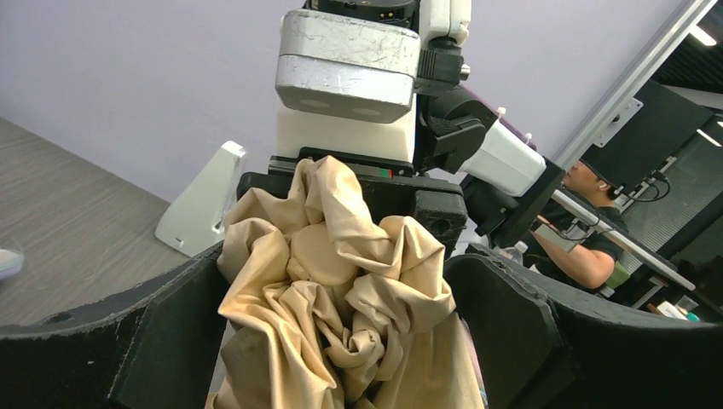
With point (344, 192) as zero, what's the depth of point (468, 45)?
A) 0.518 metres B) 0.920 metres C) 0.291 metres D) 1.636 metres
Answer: A
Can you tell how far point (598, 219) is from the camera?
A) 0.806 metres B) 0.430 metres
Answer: A
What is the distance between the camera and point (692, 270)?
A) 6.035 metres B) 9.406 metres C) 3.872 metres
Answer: C
